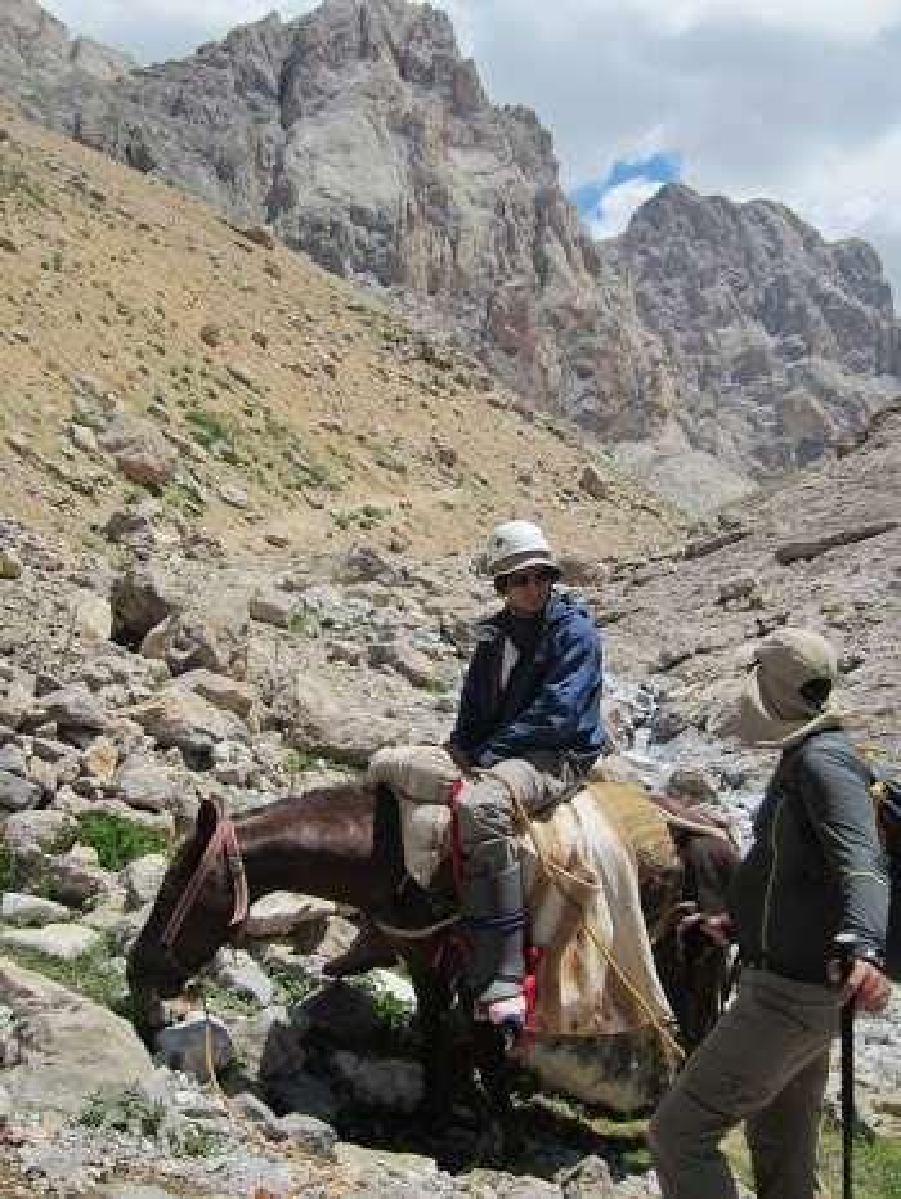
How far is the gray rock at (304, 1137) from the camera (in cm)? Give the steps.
Edges: (278, 1119), (336, 1146)
Actual size: about 25.8 cm
Size in the image = sqrt((336 - 278)^2 + (1146 - 1119)^2) = 64 px
Focal length: about 1400 px
Distance from the camera = focal length * actual size / size in the image = 1400 * 25.8 / 64 = 564.4 cm
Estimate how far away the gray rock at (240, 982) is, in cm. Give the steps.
Edges: (215, 960), (274, 993)
Actual size: about 33.7 cm
Size in the image = sqrt((274 - 215)^2 + (993 - 960)^2) = 68 px
Distance from the camera = focal length * actual size / size in the image = 1400 * 33.7 / 68 = 693.8 cm
